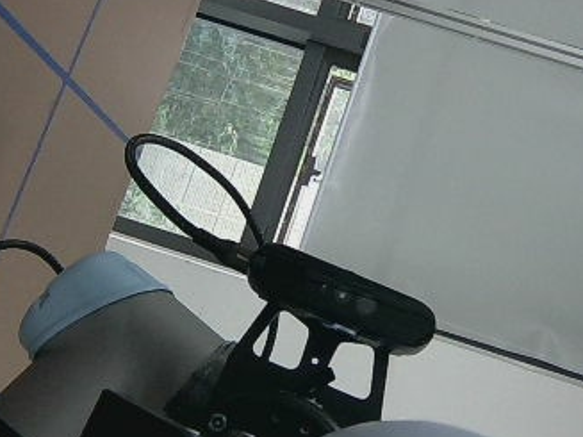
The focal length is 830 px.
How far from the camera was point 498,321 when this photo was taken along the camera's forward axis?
256.7cm

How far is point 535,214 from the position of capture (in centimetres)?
259.0

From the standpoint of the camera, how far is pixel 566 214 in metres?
2.587

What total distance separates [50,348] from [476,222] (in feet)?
7.344

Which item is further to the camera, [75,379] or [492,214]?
[492,214]

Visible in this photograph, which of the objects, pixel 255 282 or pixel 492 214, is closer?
pixel 255 282

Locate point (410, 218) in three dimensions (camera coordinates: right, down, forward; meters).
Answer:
(0.379, 0.000, 2.606)

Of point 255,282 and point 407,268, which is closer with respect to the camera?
point 255,282

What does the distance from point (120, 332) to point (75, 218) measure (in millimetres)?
744

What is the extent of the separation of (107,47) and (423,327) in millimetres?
818

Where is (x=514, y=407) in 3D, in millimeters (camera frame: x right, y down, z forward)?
(675, 572, 2505)

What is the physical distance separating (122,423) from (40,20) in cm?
68.2

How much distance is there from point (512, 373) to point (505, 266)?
0.327 m

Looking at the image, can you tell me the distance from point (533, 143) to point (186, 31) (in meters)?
1.559

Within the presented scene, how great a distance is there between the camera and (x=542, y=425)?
249.5 centimetres

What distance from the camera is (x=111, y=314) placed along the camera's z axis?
0.482m

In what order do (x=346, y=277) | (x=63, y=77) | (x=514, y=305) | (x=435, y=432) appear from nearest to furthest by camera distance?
1. (x=435, y=432)
2. (x=346, y=277)
3. (x=63, y=77)
4. (x=514, y=305)

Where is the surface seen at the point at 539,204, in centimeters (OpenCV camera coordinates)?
(79.0, -4.4, 259.3)

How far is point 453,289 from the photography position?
2.581 m

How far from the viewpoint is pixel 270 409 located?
0.362 metres

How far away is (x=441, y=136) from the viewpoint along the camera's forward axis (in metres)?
2.623

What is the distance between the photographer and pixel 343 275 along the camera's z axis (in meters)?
0.365

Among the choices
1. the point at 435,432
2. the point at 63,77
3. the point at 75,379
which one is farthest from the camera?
the point at 63,77
